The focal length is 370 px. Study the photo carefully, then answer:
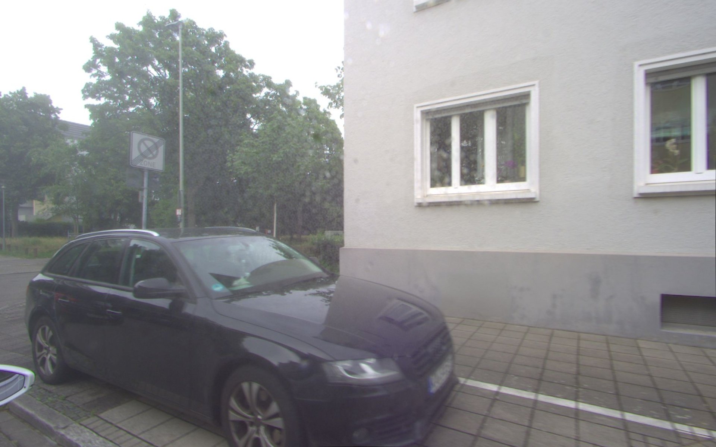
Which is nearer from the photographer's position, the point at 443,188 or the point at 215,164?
the point at 443,188

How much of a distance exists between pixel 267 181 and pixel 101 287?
476 inches

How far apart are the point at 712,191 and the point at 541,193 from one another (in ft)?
5.72

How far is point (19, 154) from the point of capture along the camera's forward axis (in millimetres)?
28870

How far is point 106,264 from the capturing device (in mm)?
3787

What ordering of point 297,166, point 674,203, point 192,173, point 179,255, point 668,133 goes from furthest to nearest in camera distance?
1. point 192,173
2. point 297,166
3. point 668,133
4. point 674,203
5. point 179,255

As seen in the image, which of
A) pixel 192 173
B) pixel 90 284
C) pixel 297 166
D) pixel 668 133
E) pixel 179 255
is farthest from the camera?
pixel 192 173

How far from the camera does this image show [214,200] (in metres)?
28.9

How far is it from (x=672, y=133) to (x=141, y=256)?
6.42 metres

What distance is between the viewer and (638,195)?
452 centimetres

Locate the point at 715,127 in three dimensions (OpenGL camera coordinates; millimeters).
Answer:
(4439, 1224, -4555)

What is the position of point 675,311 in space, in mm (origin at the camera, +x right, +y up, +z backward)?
(3870, -955, -4473)

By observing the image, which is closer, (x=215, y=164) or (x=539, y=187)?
(x=539, y=187)

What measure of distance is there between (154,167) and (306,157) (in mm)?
8754

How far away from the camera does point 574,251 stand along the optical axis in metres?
4.89

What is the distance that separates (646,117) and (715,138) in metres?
0.83

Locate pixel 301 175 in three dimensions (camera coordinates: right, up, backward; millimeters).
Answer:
(-2162, 1987, -13864)

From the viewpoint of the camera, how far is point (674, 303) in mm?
4469

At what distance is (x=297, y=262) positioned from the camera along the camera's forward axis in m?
3.82

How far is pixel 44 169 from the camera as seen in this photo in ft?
94.2

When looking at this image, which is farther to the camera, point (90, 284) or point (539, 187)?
point (539, 187)

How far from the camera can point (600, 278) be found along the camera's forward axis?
15.3 feet

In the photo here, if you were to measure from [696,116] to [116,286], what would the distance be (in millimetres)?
6472
